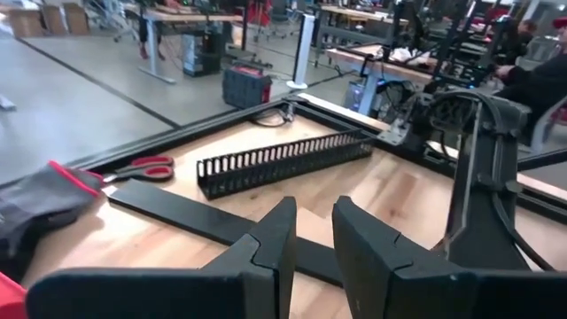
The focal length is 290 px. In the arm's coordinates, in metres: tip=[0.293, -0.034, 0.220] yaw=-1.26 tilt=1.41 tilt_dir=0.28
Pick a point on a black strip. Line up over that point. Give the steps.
Black strip: at (183, 213)
Where the gripper would land: below the image
Gap right in the image ≈ -0.117 m
Gap up in the image ≈ 0.231 m
Image right, in the arm's axes = (cos(yaw), sin(yaw)) = (cos(-1.26), sin(-1.26)) = (0.306, -0.952)
Image up, in the arm's axes = (-sin(yaw), cos(yaw)) = (0.952, 0.306)
Move = gap right × image right + gap up × image up = -0.117 × (0.306, -0.952) + 0.231 × (0.952, 0.306) = (0.184, 0.182) m
Target = tip + move = (0.293, -0.034) + (0.184, 0.182) = (0.477, 0.148) m
Distance to move = √(0.184² + 0.182²) = 0.259 m
Lined up to begin with (within 0.02 m)? 0.259 ≥ 0.02, so no
